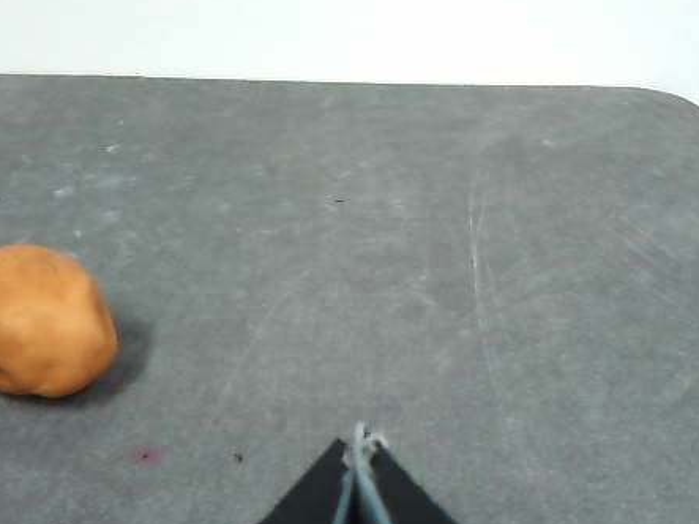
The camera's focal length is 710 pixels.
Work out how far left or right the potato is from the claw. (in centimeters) 13.6 cm left
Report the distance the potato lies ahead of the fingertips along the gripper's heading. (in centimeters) 14.7 cm
